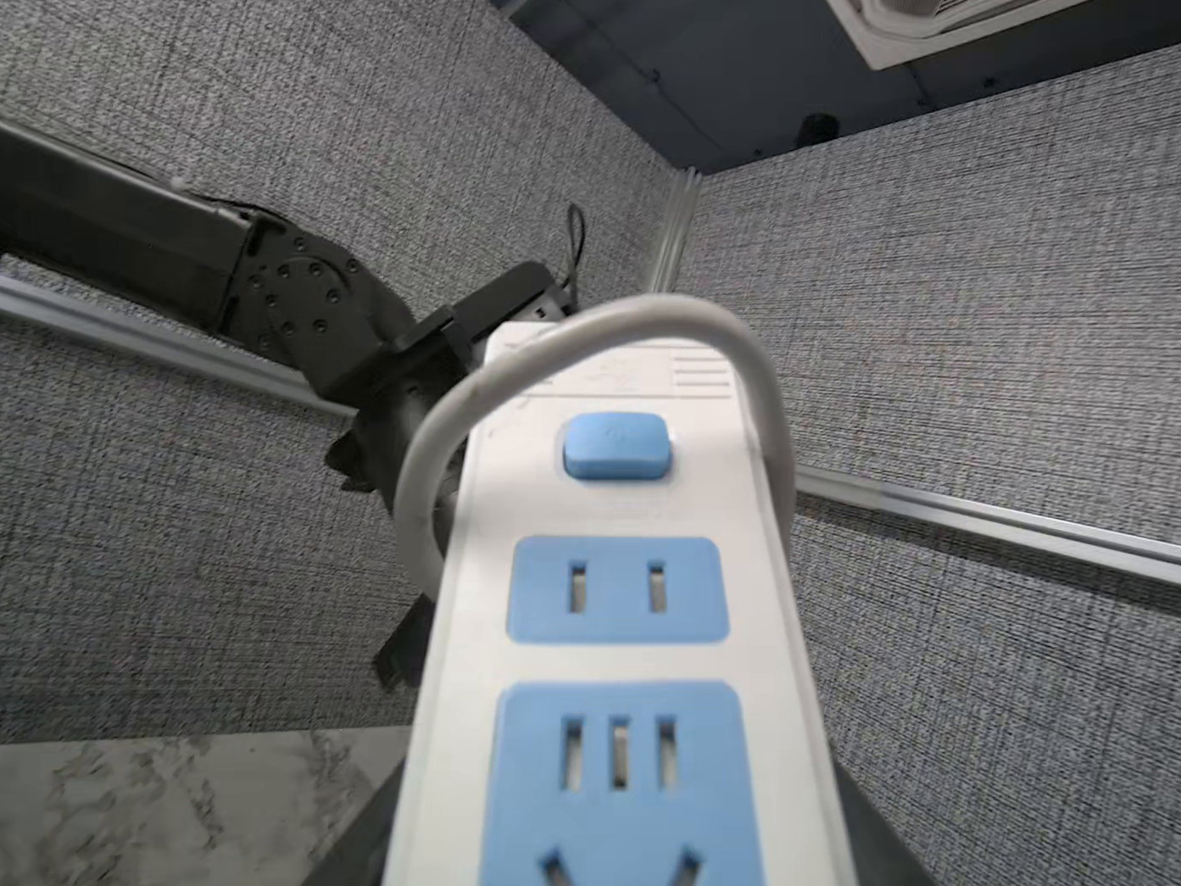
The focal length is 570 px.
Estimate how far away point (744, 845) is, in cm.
7.1
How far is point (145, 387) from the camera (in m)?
0.637
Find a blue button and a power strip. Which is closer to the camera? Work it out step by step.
Blue button: at (615, 444), depth ≈ 10.7 cm
Power strip: at (621, 829), depth ≈ 7.3 cm
Depths: 7.3 < 10.7
Answer: power strip
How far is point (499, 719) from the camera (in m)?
0.079
